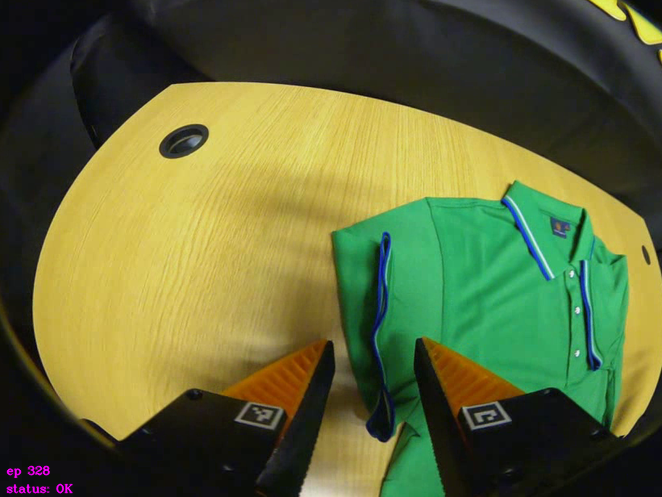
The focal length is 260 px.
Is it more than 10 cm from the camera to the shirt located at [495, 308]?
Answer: Yes.
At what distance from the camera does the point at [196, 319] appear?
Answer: 14.4 cm.
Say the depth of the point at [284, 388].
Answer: 9.4 cm.
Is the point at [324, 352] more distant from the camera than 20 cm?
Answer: No.
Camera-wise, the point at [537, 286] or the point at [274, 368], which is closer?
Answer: The point at [274, 368].
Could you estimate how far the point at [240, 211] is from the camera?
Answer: 18.3 cm.
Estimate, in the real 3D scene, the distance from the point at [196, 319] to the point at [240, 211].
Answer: 9.3 cm.
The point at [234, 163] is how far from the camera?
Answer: 20.4 cm.
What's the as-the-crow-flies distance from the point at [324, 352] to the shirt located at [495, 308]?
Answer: 13.9 cm.
